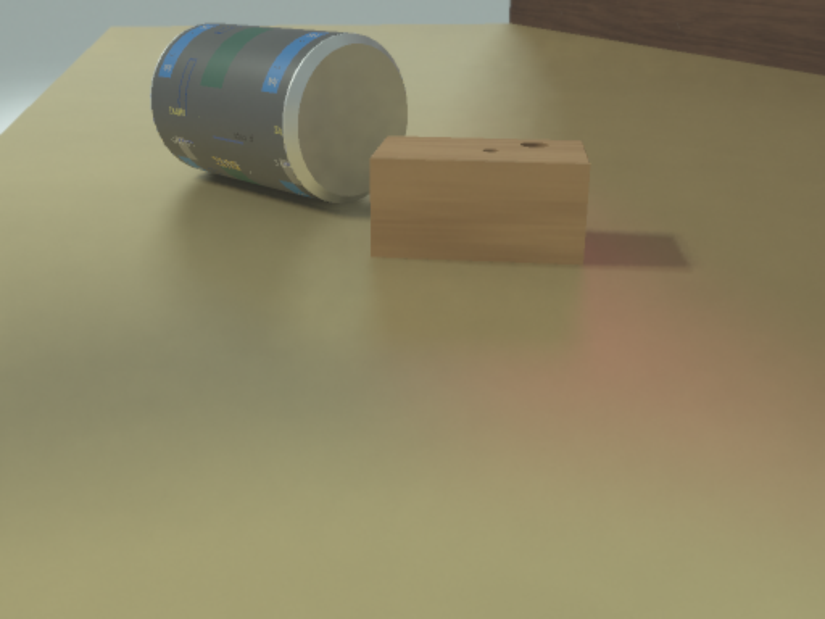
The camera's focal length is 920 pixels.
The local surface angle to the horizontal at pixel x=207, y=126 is 82 deg.
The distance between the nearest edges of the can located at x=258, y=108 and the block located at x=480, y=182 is 35 mm.
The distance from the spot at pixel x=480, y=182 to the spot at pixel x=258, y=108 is 117 mm.
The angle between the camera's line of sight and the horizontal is 20 deg.
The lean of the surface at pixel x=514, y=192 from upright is 0 deg.
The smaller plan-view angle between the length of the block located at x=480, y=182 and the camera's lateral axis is 6 deg.
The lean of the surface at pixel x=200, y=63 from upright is 36 deg.
